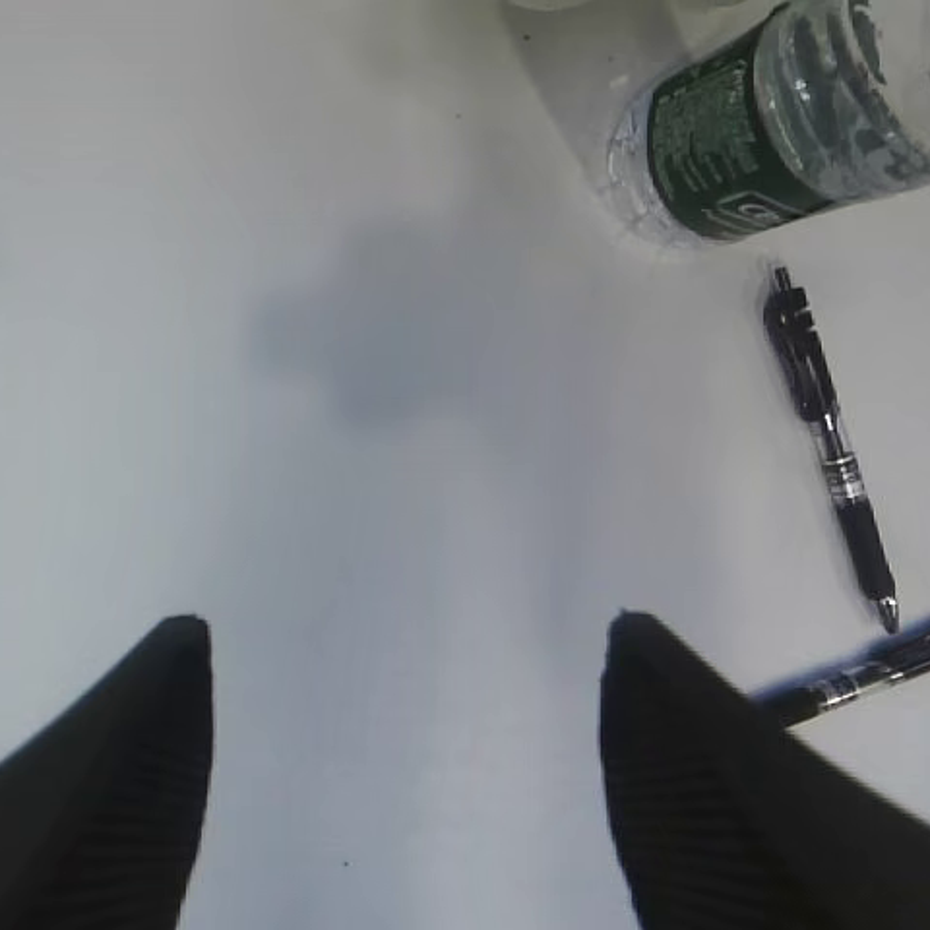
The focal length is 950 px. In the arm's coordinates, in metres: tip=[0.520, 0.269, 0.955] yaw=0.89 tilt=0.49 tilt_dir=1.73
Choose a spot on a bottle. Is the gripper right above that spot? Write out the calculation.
Bottle: at (797, 99)
Going straight down, the gripper lands at: (202, 534)
Gap right in the image ≈ 0.141 m
Gap up in the image ≈ 0.120 m
Image right, in the arm's axes = (cos(yaw), sin(yaw)) = (cos(0.89), sin(0.89)) = (0.629, 0.777)
Image up, in the arm's axes = (-sin(yaw), cos(yaw)) = (-0.777, 0.629)
Move = gap right · image right + gap up · image up = 0.141 · (0.629, 0.777) + 0.120 · (-0.777, 0.629) = (-0.005, 0.185) m
New position = tip + move = (0.520, 0.269) + (-0.005, 0.185) = (0.515, 0.454) m
Length of the move = √((-0.005)² + 0.185²) = 0.185 m
Lined up (within 0.02 m)? 0.185 ≥ 0.02, so no
